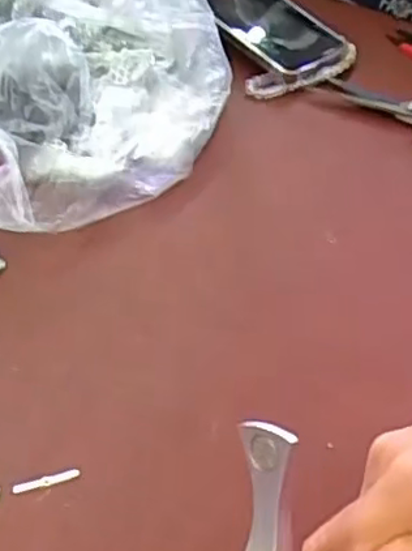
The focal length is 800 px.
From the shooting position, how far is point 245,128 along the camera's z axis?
56.5cm

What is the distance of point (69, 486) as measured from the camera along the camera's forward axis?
0.360 meters

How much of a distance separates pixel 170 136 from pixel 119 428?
0.634ft

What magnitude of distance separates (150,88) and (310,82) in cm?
14.1

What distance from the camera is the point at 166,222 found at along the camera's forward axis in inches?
19.03

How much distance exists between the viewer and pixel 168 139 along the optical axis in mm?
494

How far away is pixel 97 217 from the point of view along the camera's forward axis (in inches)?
18.35

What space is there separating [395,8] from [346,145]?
0.206 meters

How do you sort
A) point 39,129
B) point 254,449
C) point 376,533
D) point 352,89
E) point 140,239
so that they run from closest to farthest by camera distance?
point 254,449
point 376,533
point 140,239
point 39,129
point 352,89

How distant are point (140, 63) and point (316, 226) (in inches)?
6.47

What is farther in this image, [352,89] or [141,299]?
[352,89]

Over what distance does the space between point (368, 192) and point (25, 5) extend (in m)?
0.281

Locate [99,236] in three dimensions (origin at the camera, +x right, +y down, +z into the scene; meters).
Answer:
(-0.062, -0.022, 0.466)

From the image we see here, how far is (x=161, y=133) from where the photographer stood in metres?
0.495

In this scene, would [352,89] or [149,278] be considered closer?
[149,278]

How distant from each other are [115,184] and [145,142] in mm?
37

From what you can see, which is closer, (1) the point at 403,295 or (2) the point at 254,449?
(2) the point at 254,449

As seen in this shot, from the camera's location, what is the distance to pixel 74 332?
426 millimetres

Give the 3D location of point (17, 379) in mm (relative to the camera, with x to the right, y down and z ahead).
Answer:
(-95, 52, 400)

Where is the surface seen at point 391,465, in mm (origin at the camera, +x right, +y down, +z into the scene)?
(69, 71, 304)

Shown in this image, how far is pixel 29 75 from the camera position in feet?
1.679

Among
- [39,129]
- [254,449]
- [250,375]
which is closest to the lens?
[254,449]

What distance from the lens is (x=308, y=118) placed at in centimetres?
59.1
